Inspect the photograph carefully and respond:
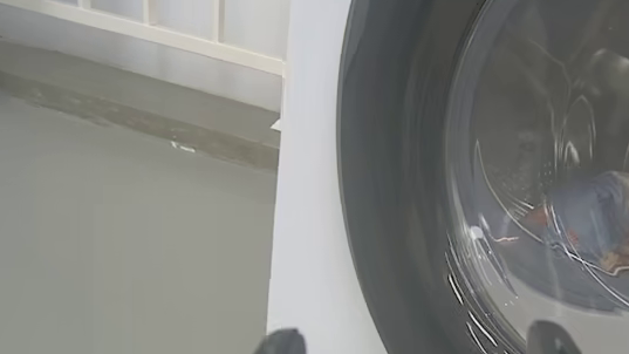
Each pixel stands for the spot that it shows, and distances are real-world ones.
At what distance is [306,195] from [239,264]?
0.561 meters

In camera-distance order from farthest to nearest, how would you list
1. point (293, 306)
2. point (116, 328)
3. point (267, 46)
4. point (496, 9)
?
point (267, 46), point (116, 328), point (293, 306), point (496, 9)

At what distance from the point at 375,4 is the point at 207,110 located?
3.799 ft

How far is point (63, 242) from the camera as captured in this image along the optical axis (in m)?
1.085

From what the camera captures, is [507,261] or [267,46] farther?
[267,46]

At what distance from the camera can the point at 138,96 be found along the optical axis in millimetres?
1594

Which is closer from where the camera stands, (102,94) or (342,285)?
(342,285)

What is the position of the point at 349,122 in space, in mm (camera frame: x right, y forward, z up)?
(30, 473, 42)

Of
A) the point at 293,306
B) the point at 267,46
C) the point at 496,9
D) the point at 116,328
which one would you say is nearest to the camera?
the point at 496,9

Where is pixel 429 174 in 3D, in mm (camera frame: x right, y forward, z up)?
(96, 476, 3)

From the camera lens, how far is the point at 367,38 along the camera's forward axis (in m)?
0.442

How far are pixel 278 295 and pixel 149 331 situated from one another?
36.1 cm

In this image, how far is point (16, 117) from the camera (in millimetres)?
1616

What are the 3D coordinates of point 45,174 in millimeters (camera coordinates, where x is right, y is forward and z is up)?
(-548, 1330, -3)

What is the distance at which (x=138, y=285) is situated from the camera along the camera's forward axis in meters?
0.984

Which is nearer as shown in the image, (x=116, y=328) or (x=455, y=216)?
(x=455, y=216)

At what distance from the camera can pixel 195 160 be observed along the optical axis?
1.503 m

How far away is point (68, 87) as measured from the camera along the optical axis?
5.267 ft

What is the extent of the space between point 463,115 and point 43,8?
1479 millimetres

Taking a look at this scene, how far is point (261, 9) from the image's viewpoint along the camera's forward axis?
1.455 meters

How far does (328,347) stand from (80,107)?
1.224m

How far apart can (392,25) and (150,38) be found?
1.241 metres

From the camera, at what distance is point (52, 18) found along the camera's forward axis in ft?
5.715
